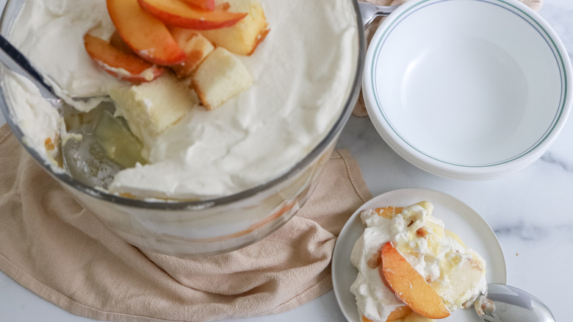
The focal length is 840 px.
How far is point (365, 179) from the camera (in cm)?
63.1
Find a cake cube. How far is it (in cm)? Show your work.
Location: (153, 105)
Opposite edges: (116, 115), (195, 95)
Span in the image = √((195 - 116)² + (115 - 95)²) = 81 px
True span ≈ 4.7 cm
Depth = focal length · true span / span in the image = 840 · 4.7 / 81 = 48.7 cm
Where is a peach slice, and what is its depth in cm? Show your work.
Location: (120, 62)
Opposite edges: (84, 44), (155, 78)
Span in the image = √((155 - 84)² + (78 - 44)²) = 79 px
True span ≈ 4.5 cm
Depth = focal length · true span / span in the image = 840 · 4.5 / 79 = 47.8 cm
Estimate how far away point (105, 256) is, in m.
0.587
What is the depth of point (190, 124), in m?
0.479
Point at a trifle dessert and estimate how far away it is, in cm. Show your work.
Location: (412, 266)
Opposite edges: (353, 247), (485, 291)
Span in the image = √((485 - 353)² + (291 - 247)²) = 139 px
True span ≈ 9.3 cm
Depth = focal length · true span / span in the image = 840 · 9.3 / 139 = 56.2 cm
